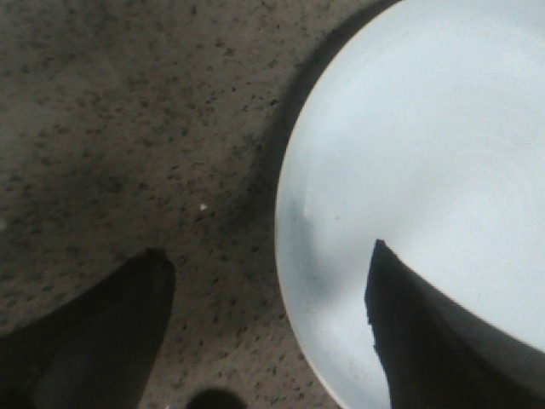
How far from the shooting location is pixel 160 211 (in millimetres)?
152

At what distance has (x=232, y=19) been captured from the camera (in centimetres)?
15.5

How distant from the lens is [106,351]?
82mm

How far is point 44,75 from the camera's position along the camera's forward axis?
5.62 inches

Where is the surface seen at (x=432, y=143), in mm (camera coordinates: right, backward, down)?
(65, -173, -17)

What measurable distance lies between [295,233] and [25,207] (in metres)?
0.09

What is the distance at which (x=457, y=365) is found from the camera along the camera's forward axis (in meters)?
0.07

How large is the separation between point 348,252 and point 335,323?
2.7cm

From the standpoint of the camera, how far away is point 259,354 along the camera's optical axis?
161mm

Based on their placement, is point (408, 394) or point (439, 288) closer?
point (408, 394)

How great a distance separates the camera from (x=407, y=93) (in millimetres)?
169

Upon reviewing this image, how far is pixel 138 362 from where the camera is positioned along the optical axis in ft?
0.32

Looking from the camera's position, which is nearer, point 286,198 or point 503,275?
point 286,198

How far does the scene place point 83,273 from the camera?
14.7 centimetres

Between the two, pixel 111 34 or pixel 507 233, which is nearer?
pixel 111 34

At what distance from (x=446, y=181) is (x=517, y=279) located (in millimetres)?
55

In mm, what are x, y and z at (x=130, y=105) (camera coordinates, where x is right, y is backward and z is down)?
(-51, -149, -29)

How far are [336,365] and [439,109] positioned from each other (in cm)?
10.9

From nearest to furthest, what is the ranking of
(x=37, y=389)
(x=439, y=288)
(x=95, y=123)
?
(x=37, y=389) → (x=95, y=123) → (x=439, y=288)

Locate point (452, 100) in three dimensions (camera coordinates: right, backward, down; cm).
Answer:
(7.4, -17.5, -3.5)

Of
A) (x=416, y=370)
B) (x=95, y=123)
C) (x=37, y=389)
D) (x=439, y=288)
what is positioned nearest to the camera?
(x=37, y=389)

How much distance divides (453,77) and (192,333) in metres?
0.15
